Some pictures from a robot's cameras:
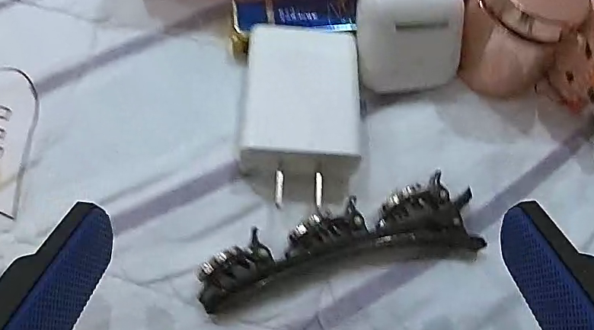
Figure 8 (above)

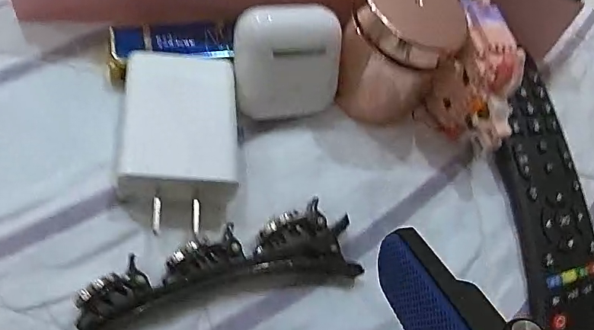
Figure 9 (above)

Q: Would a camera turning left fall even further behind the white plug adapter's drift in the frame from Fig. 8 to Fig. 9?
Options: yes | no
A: no
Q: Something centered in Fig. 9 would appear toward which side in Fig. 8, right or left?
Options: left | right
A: right
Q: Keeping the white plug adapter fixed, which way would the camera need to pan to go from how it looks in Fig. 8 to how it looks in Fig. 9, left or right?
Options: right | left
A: right
